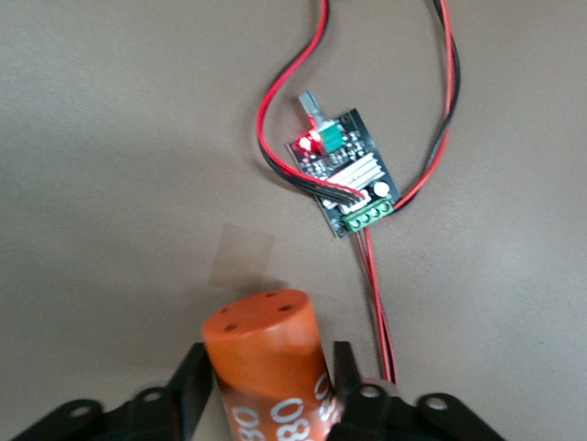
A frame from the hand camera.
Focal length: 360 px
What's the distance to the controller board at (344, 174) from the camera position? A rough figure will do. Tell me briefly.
I'd say 16 cm.
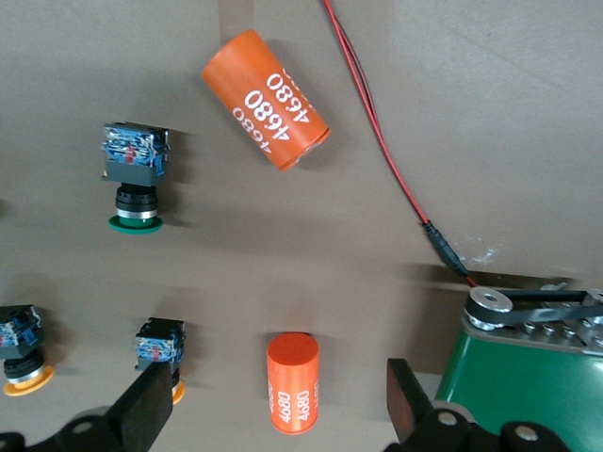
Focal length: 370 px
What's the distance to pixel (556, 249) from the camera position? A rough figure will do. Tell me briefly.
I'd say 30 cm.
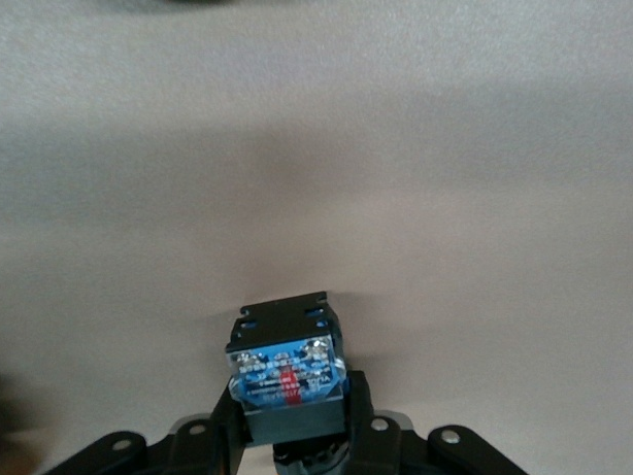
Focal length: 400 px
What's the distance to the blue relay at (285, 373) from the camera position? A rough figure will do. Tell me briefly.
I'd say 13 cm.
